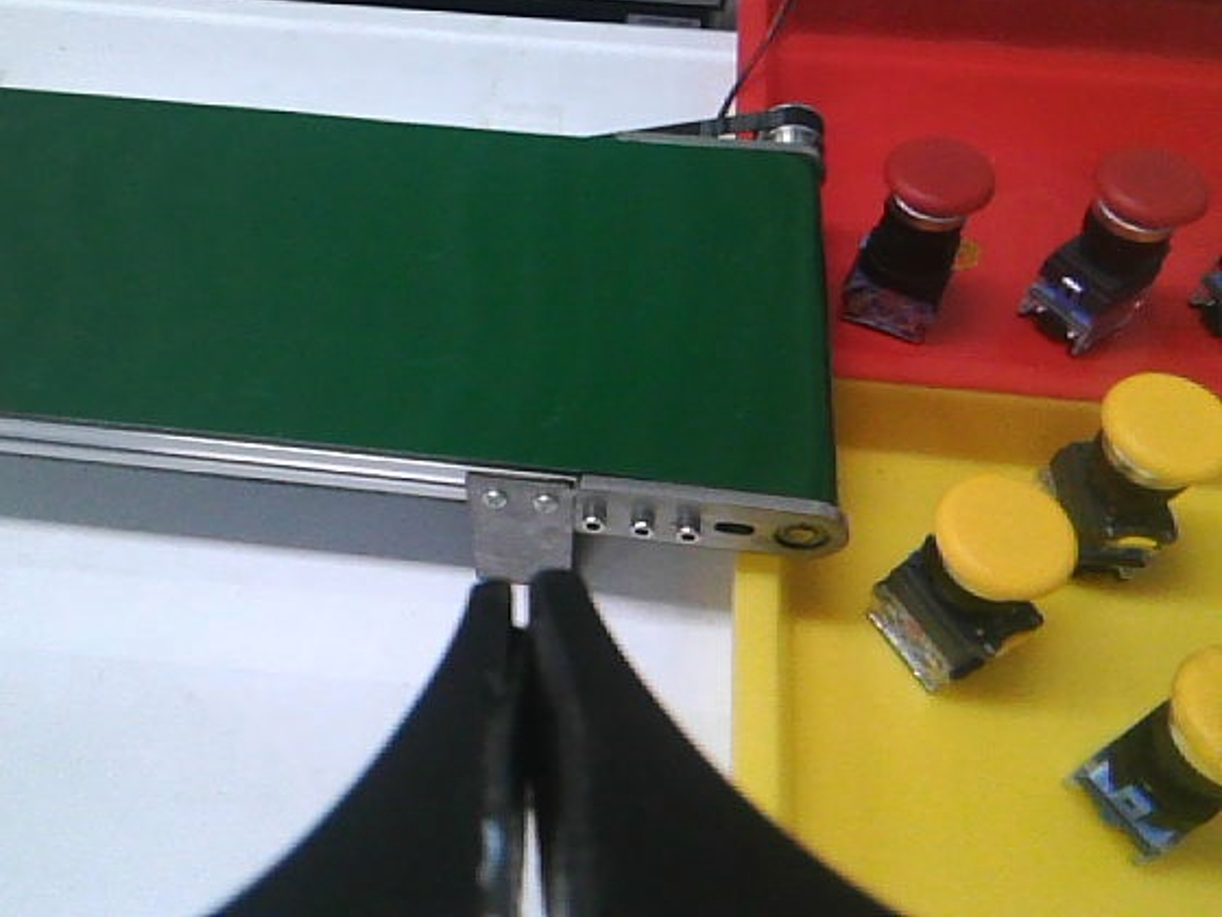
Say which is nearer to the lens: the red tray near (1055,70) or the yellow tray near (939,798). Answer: yellow tray
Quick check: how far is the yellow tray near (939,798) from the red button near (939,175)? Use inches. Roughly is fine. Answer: 8
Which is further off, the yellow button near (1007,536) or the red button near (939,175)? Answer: red button
